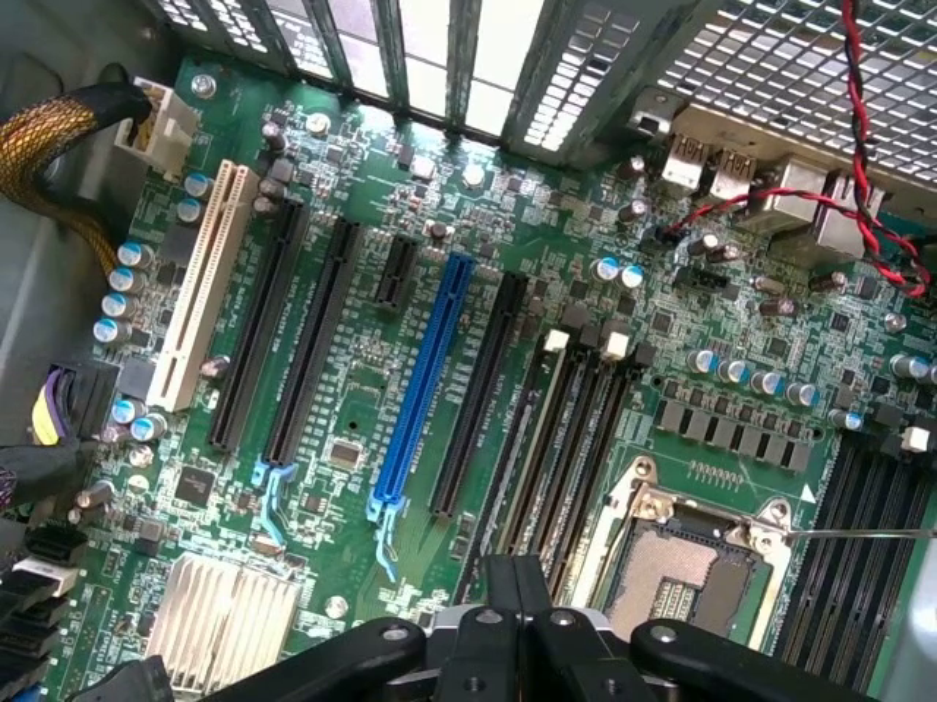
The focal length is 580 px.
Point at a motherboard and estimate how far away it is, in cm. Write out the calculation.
Position in the image: (412, 351)
Endpoints: (120, 375), (835, 478)
Span in pixels = √((835 − 120)² + (478 − 375)²) = 722 px
Physical span ≈ 26.8 cm
Depth = focal length × physical span / span in pixels = 580 × 26.8 / 722 = 21.5 cm
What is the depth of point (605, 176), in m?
0.213
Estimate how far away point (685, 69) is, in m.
0.163
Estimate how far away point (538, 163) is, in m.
0.213
